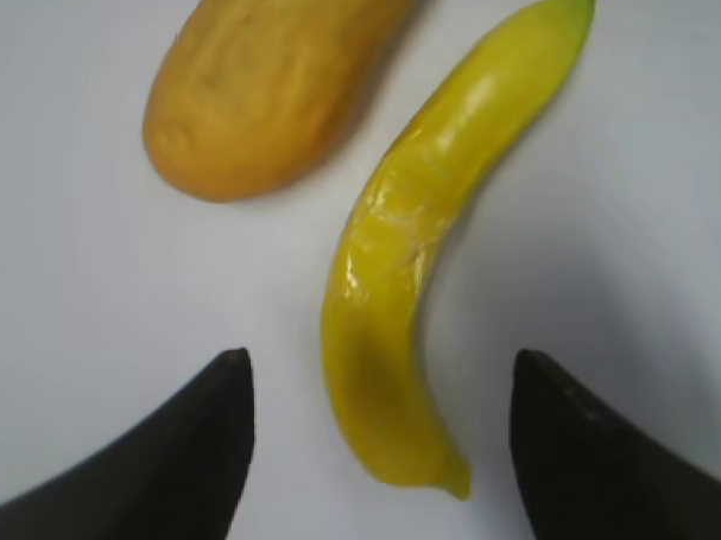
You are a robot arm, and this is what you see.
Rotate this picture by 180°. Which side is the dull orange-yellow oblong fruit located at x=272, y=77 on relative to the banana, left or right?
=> right
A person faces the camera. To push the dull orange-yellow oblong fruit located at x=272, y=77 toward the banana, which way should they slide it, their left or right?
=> left
